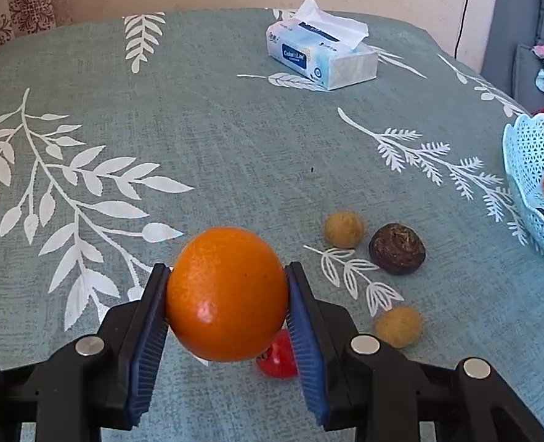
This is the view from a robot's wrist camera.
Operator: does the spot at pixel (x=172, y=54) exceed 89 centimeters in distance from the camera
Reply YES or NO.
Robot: NO
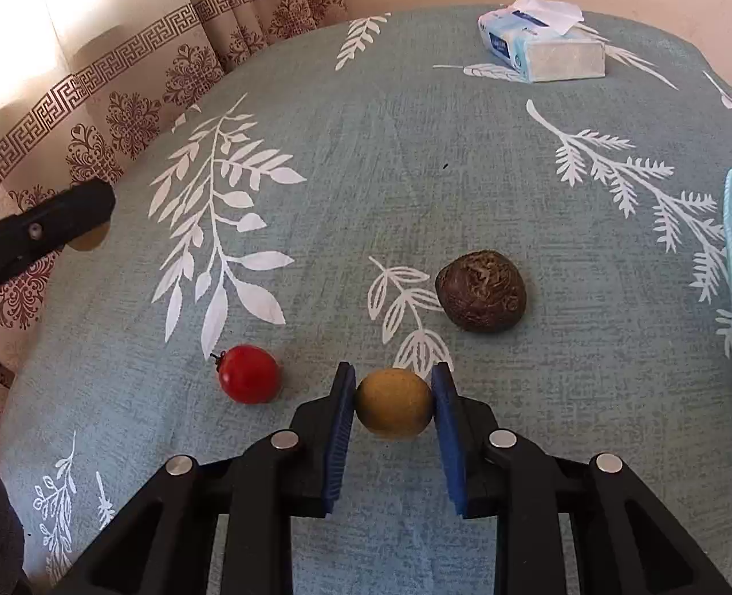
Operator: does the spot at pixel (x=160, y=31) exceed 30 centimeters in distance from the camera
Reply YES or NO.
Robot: YES
